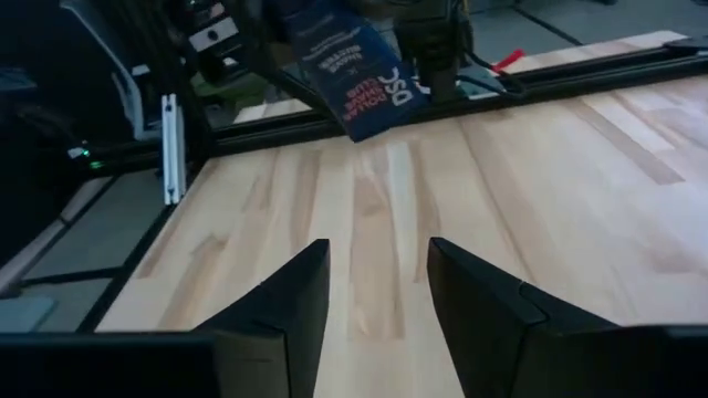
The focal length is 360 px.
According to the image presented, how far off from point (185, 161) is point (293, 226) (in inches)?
8.75

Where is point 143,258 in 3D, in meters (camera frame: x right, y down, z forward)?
(-0.225, 0.067, 0.387)

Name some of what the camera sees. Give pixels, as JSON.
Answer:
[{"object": "bottle", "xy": [354, 72]}]

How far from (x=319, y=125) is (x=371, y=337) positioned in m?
0.34

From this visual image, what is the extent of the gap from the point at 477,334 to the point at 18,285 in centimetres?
239.4

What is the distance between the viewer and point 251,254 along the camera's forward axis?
0.36 meters

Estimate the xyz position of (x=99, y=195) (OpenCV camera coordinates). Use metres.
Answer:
(-1.679, -0.007, 2.374)

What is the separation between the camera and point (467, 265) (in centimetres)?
8.5

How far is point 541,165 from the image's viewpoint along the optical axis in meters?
0.38

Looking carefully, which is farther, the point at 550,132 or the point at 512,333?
the point at 550,132

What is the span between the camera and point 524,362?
0.198ft

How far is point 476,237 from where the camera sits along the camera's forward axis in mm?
317

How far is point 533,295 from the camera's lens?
0.07 metres

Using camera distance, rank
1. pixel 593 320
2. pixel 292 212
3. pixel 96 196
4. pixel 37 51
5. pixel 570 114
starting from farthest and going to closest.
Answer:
pixel 96 196 → pixel 37 51 → pixel 570 114 → pixel 292 212 → pixel 593 320

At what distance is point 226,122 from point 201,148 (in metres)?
0.08

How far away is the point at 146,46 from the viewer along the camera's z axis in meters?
0.45

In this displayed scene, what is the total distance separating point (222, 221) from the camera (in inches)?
16.27
